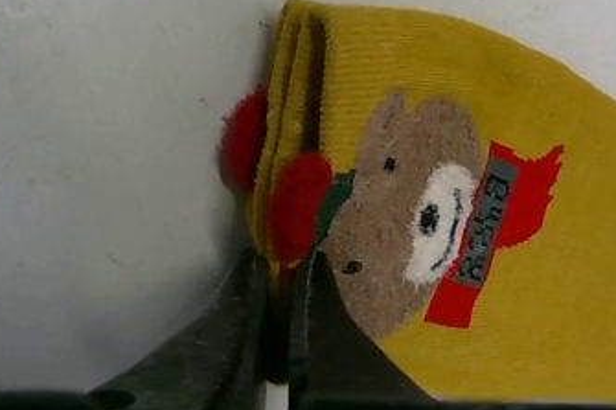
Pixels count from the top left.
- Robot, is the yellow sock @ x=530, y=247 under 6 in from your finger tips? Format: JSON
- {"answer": true}
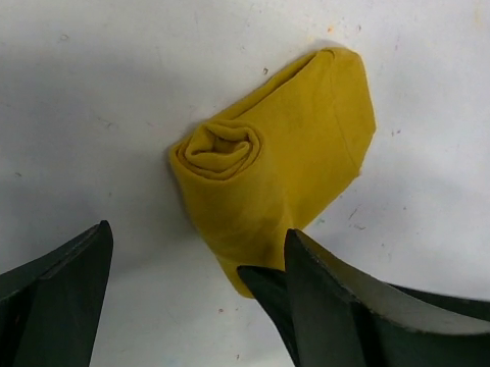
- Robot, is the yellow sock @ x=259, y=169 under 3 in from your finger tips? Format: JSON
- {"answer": true}
